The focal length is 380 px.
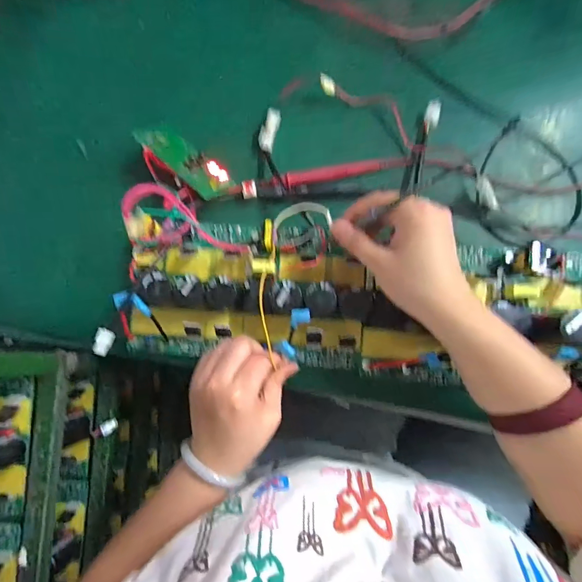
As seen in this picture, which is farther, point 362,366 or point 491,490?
point 491,490

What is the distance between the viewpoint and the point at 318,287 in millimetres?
347

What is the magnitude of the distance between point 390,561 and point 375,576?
1.6 centimetres

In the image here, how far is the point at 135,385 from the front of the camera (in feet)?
1.929

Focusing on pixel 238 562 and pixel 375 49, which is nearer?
pixel 238 562

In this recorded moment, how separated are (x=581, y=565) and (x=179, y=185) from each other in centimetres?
45.5

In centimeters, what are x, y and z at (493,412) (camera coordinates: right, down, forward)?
(15.6, 9.6, 31.1)

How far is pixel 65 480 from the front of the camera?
456mm

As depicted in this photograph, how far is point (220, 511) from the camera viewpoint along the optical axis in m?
0.298

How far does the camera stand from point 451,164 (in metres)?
0.395

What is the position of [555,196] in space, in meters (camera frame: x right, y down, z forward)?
(0.254, -0.091, 0.396)

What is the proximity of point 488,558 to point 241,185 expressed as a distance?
366 millimetres

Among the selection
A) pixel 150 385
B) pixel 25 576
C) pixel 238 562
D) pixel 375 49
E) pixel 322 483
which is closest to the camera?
pixel 238 562

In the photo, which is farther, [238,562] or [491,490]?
[491,490]

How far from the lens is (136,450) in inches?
22.66

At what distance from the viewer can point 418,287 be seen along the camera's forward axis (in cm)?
29.9

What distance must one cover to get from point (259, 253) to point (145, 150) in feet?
0.535

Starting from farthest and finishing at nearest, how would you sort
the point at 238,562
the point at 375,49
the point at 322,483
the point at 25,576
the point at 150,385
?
the point at 150,385, the point at 375,49, the point at 25,576, the point at 322,483, the point at 238,562

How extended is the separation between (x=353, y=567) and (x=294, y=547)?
0.130 ft

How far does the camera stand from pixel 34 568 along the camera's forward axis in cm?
33.1

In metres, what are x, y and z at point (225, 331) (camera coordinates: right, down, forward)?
(-0.067, 0.040, 0.369)

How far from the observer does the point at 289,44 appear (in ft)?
1.495

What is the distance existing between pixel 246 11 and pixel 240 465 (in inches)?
19.46
